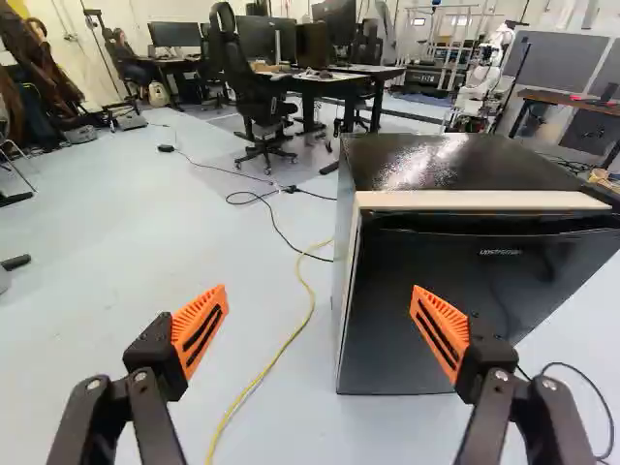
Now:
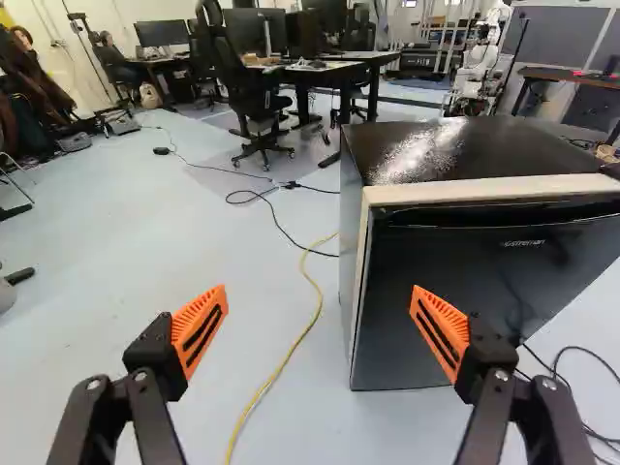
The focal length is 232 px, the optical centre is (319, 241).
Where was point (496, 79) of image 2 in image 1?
[497, 100]
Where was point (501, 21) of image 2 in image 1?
[504, 44]
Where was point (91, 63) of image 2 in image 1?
[103, 59]
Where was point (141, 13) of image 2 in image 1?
[156, 13]
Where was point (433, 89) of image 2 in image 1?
[436, 105]
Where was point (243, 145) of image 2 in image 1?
[247, 148]
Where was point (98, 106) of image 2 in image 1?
[106, 100]
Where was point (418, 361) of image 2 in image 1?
[404, 366]
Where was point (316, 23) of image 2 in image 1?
[325, 35]
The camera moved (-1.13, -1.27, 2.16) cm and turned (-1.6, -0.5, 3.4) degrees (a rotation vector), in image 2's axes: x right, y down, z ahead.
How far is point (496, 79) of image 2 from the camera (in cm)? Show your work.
In image 1: (497, 100)
Lens distortion: small
Without the rotation = (497, 100) rotated by (1.6, 0.5, -3.4) degrees = (494, 79)
Disparity in x = 494 - 496 = -2 px, too small to triangulate
Depth by eye: about 248.1 cm
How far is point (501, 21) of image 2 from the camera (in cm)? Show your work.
In image 1: (504, 44)
Lens distortion: too large to triangulate
Depth by eye: about 199.3 cm
